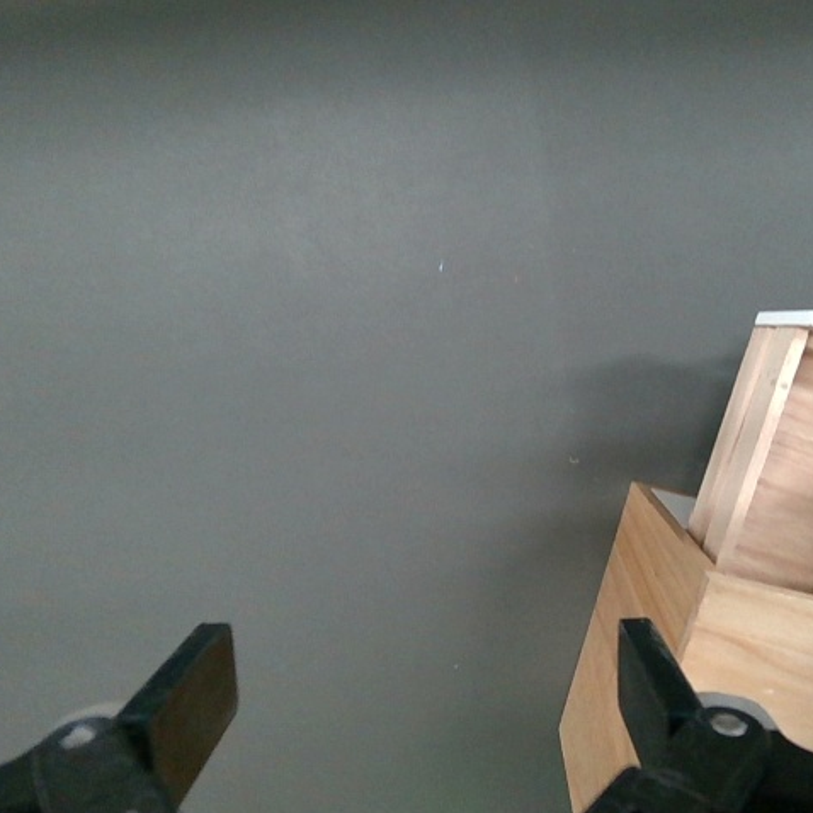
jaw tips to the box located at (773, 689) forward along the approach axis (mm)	219
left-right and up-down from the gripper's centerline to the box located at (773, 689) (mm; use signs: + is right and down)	(191, 122)
